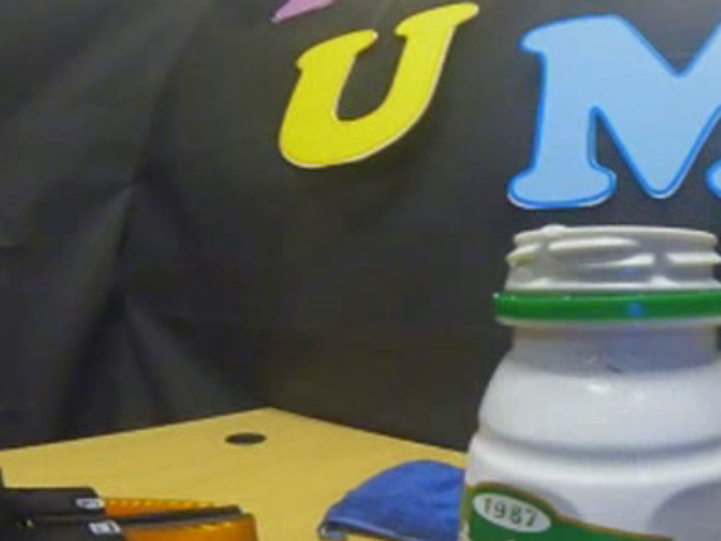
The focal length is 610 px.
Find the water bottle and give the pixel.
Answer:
[615, 540]

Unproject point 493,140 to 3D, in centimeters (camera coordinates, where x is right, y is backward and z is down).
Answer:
(14.7, -69.6, -17.8)

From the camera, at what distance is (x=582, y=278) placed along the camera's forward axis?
0.289 ft

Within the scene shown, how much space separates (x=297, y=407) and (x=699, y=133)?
705mm

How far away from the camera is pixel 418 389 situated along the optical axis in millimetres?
746

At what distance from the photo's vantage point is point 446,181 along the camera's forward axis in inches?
29.00

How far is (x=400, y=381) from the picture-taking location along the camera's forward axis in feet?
2.515

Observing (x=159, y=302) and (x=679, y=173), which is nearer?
(x=679, y=173)

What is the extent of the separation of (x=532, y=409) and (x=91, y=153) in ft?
3.871

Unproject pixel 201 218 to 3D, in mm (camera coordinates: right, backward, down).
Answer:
(-274, -1009, -109)

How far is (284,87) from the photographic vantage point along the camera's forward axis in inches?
40.11

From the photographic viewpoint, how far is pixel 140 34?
44.20 inches

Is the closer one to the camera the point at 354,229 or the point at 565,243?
the point at 565,243

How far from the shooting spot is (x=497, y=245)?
2.224 ft

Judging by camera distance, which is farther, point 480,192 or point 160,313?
point 160,313

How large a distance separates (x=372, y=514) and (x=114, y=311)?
2.392 ft

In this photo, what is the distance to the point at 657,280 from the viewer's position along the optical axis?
0.274ft

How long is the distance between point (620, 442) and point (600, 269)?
1.18 inches
